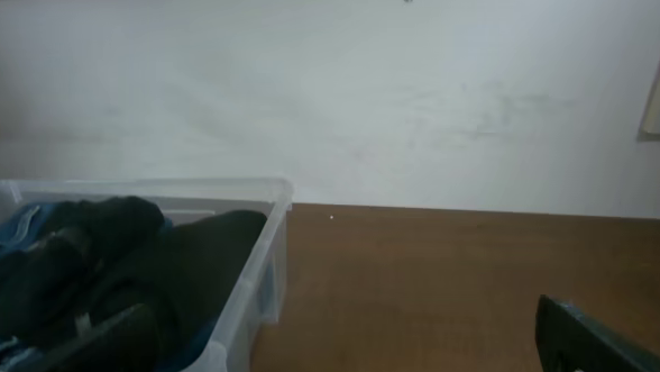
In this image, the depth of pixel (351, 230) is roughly 57.7 centimeters.
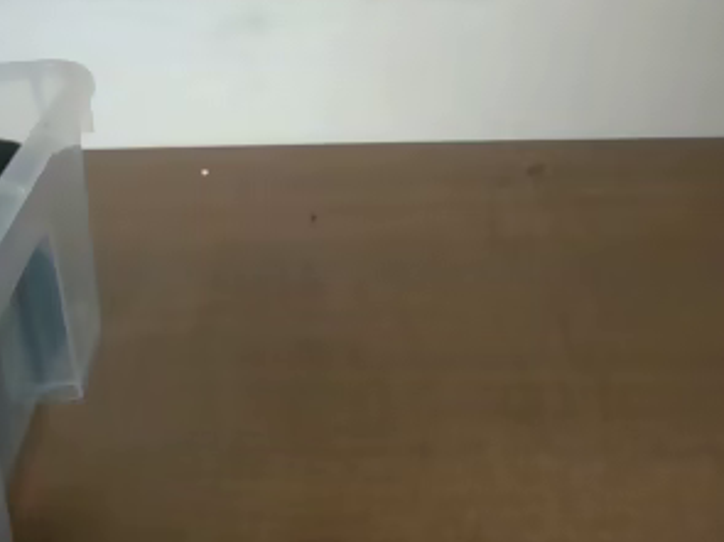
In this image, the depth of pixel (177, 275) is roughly 46.4 centimeters.
